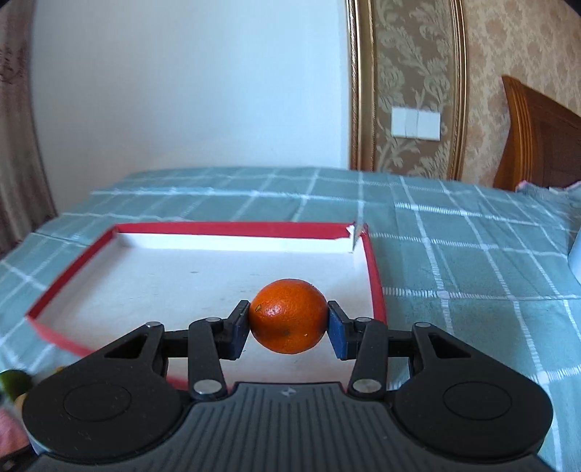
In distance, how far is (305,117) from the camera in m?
0.762

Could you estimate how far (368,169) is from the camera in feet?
2.486

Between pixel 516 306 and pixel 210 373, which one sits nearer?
pixel 210 373

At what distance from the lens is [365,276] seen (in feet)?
0.832

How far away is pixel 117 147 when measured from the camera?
770 mm

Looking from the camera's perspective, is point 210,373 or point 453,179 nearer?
point 210,373

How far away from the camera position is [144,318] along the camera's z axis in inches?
8.47

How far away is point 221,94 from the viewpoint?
715mm

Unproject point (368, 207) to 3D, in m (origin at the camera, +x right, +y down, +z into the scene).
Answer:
(0.123, -0.053, 0.399)

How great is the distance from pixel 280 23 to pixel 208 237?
0.713 metres

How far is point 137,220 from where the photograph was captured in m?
0.401

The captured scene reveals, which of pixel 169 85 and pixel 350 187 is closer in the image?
pixel 350 187

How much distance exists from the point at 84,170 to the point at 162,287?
35.63 inches

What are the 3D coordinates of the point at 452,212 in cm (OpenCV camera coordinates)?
(26.3, -4.8, 37.7)

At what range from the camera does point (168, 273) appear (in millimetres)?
269

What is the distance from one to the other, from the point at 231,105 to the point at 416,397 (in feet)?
2.767

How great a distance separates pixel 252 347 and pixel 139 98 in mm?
873

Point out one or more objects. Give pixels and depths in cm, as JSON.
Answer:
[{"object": "shallow red cardboard tray", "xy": [376, 276], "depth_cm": 20.9}]
